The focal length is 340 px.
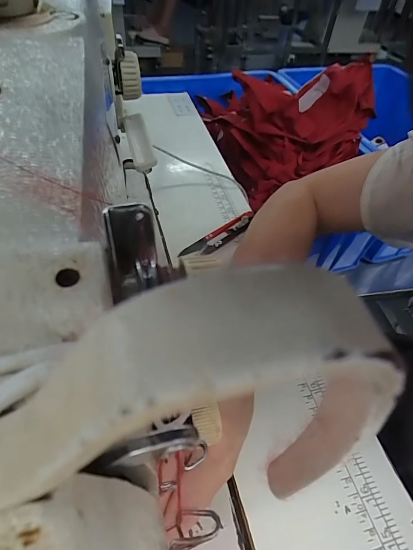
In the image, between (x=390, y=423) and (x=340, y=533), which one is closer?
(x=340, y=533)

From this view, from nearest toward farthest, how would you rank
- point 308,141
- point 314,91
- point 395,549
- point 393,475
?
point 395,549 → point 393,475 → point 308,141 → point 314,91

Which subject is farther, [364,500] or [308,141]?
[308,141]

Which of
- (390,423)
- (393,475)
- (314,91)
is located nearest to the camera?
(393,475)

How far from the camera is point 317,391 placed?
274mm

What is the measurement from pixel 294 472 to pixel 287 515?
26 mm

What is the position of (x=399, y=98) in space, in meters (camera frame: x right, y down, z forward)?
(0.606, -0.552, 1.075)

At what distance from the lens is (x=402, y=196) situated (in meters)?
0.278

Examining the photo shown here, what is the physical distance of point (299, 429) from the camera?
0.845 ft

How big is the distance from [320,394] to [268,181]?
0.353 m

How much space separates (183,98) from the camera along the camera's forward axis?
607 mm

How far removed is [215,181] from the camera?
44.8 centimetres

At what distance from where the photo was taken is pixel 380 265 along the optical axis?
0.734 m

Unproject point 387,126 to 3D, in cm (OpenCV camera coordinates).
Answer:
(58.3, -47.9, 110.5)

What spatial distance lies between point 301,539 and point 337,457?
2.27 inches

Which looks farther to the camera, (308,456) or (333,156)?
(333,156)

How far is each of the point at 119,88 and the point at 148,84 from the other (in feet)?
1.705

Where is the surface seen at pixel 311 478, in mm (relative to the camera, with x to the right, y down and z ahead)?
(73, 140, 236)

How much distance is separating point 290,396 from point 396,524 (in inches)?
3.92

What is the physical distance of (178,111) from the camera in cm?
56.7

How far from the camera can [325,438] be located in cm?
25.3

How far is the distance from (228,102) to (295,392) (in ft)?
2.582

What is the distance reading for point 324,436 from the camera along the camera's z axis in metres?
0.253
